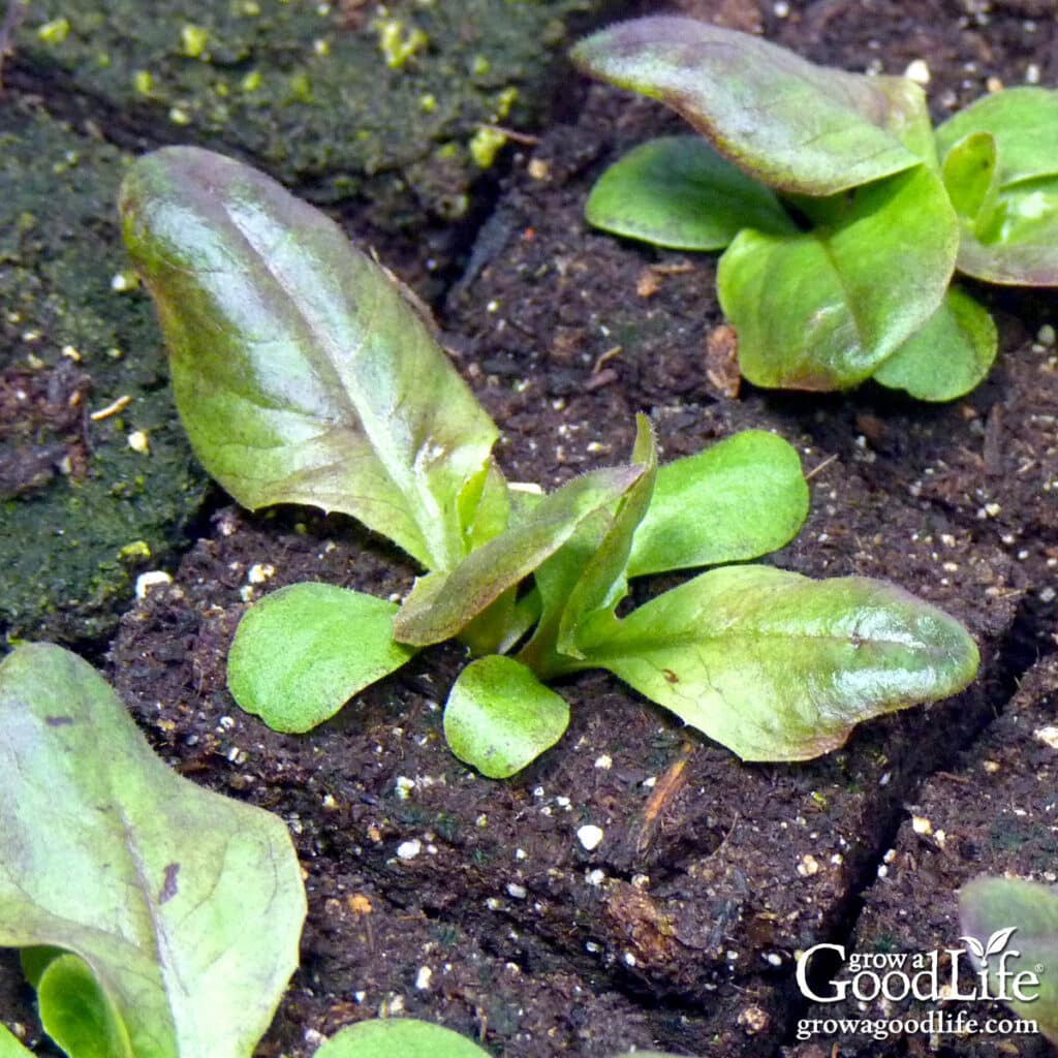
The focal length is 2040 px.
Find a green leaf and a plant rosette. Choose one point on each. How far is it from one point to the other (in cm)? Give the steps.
Green leaf: at (299, 356), depth: about 13.7 cm
Plant rosette: at (483, 540), depth: about 13.4 cm
Gap in the image plane: about 1.8 cm
Depth gap = 13.7 - 13.4 = 0.3 cm
Straight-line distance = sqrt(gap in the image plane^2 + depth gap^2) = sqrt(1.8^2 + 0.3^2) = 1.8 cm
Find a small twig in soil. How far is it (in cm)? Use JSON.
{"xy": [663, 796], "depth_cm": 12.6}
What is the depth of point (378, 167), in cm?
16.0
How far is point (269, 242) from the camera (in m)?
0.138
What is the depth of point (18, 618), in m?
0.138
